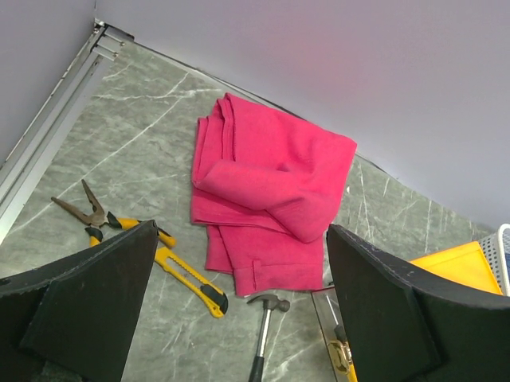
Would a sideways shift to the camera's right take the gripper away from or toward the yellow handle at (163, 254)? Away from.
Placing cropped thumbnails of the hammer at (272, 302) and the yellow handle at (163, 254) side by side in their original left-to-right order, which would be at the right end, the hammer at (272, 302) or the yellow handle at (163, 254)? The hammer.
